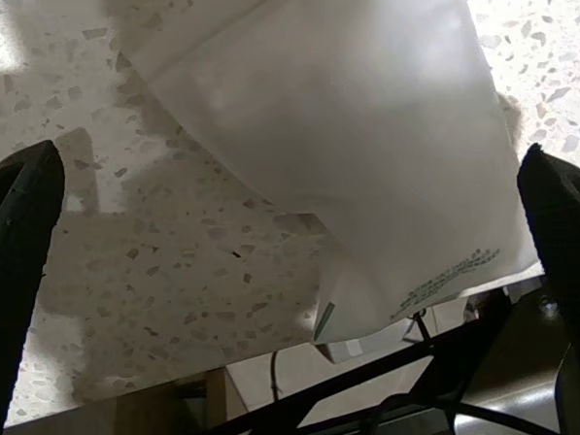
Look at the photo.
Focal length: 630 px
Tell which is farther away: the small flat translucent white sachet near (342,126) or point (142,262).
point (142,262)
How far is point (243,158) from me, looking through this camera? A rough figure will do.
13 cm
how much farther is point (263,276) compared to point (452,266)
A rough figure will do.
3 cm
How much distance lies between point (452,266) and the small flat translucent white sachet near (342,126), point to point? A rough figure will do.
4 cm
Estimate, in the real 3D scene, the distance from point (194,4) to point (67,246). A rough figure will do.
7 cm
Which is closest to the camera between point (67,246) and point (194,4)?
point (194,4)
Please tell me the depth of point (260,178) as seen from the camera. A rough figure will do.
14 cm
